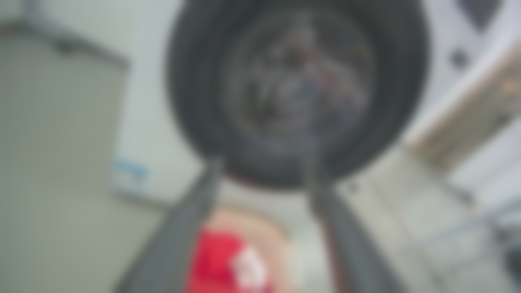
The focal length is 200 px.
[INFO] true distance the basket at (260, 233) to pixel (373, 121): 16.2 inches
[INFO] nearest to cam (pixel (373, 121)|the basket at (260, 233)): Pixel (373, 121)
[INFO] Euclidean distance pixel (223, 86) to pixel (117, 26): 38.9 inches
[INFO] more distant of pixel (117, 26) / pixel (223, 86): Pixel (117, 26)
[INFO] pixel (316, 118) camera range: 19.2 inches
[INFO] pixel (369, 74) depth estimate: 15.0 inches
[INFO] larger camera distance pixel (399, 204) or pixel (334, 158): Pixel (399, 204)
